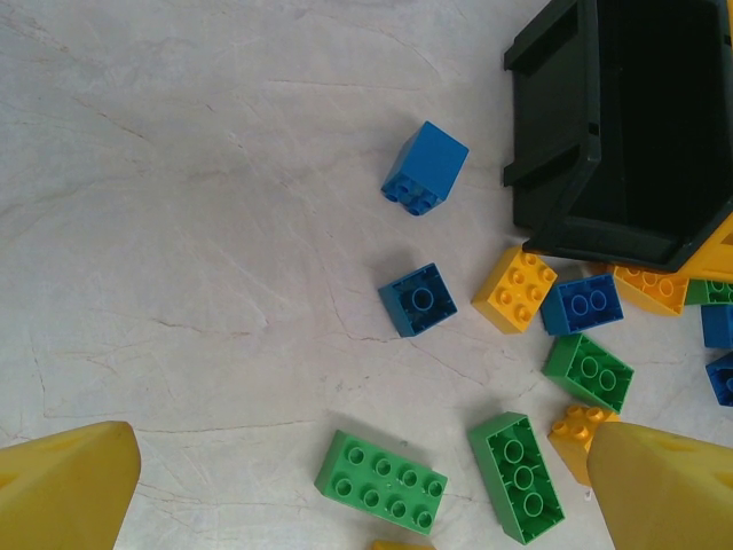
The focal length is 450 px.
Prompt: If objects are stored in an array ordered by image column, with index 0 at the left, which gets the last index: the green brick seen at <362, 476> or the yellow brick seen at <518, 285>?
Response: The yellow brick

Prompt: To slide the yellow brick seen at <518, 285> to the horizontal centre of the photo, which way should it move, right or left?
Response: Left

